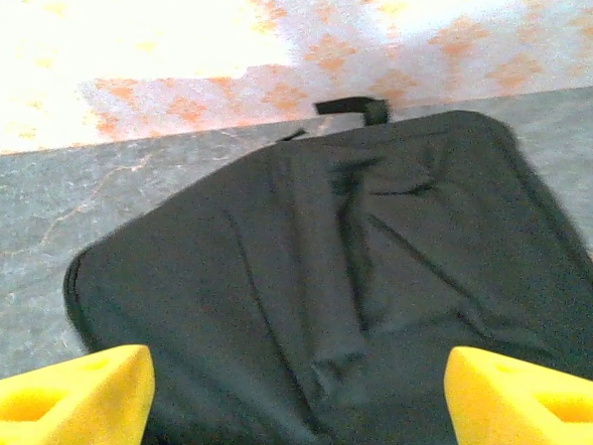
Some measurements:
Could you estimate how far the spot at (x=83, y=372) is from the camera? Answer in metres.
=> The z-distance from the camera to the spot at (x=83, y=372) is 0.077 metres.
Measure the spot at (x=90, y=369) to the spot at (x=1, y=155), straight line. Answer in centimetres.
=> The segment joining the spot at (x=90, y=369) and the spot at (x=1, y=155) has a length of 74.6 centimetres.
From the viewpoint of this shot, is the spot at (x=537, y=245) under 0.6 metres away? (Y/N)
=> Y.
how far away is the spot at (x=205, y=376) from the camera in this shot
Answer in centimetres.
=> Measured from the camera, the spot at (x=205, y=376) is 31.6 centimetres away.
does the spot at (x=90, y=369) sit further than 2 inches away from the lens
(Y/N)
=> Y.
